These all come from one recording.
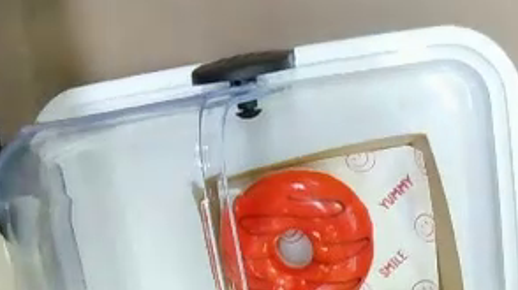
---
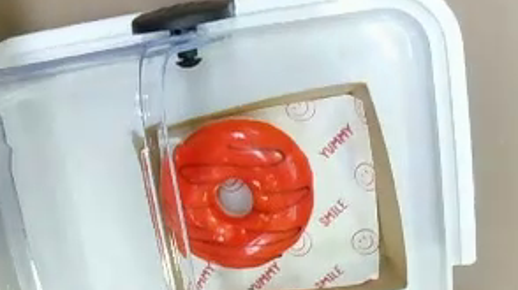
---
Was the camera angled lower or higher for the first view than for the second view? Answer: higher
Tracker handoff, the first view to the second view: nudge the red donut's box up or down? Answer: up
